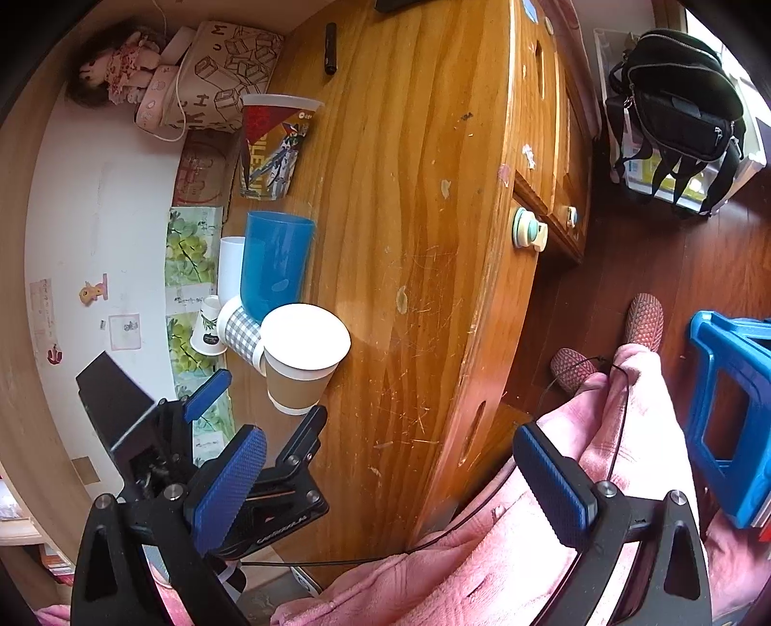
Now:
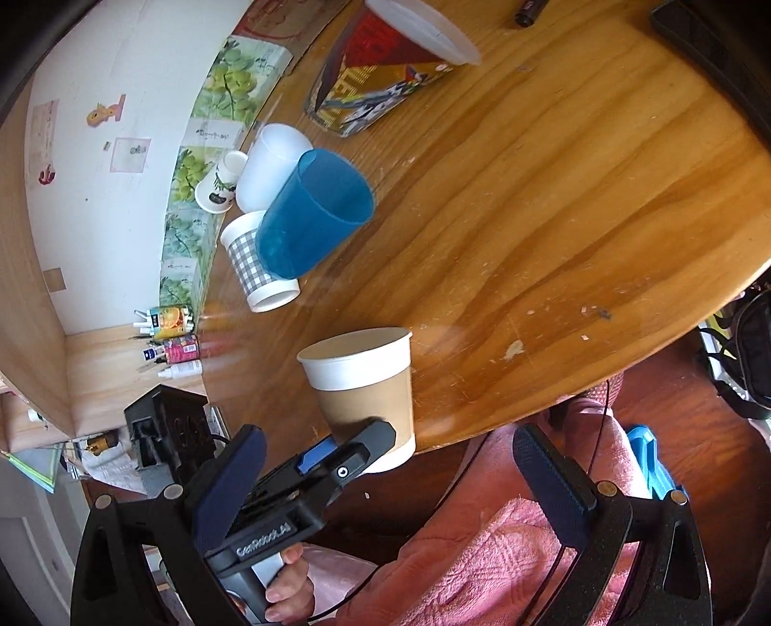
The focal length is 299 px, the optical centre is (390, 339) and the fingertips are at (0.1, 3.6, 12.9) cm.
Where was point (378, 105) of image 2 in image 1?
[282, 161]
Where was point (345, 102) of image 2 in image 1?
[261, 169]
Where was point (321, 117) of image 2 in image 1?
[252, 190]
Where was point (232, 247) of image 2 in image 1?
[227, 329]
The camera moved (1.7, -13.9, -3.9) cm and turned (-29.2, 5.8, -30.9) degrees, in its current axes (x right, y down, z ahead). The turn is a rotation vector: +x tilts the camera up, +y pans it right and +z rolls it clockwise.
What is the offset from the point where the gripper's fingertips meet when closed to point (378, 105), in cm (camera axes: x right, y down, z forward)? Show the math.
Match in image 1: (282, 161)
Lens distortion: too large to triangulate
Estimated depth ≈ 14.6 cm
Right of the camera ≈ -0.8 cm
Down from the camera ≈ -15.0 cm
Offset = (right, down, depth) - fingertips = (-0.8, -15.0, 14.6) - (0.1, 3.6, 12.9) = (-0.9, -18.6, 1.7) cm
Between the fingers? no
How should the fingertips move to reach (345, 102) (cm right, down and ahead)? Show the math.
Match in image 1: (261, 169)
Lens distortion: too large to triangulate
Estimated depth ≈ 14.2 cm
Right of the camera ≈ -2.8 cm
Down from the camera ≈ -15.0 cm
Offset = (right, down, depth) - fingertips = (-2.8, -15.0, 14.2) - (0.1, 3.6, 12.9) = (-2.9, -18.6, 1.3) cm
Between the fingers? no
